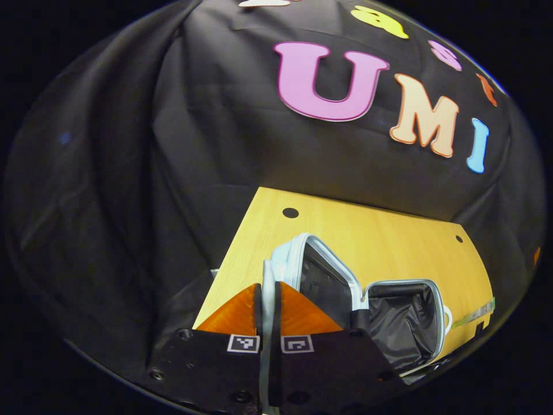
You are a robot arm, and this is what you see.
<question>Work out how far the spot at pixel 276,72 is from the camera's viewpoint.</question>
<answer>Estimated at 40.0 cm.</answer>
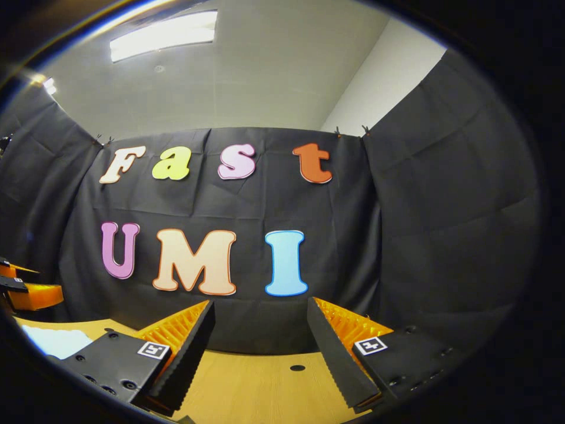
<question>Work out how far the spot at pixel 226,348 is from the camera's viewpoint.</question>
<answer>Estimated at 55.1 cm.</answer>
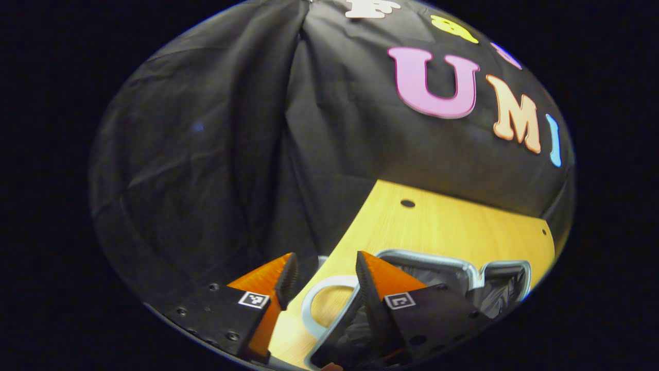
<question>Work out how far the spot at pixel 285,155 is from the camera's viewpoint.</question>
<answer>Estimated at 67.7 cm.</answer>
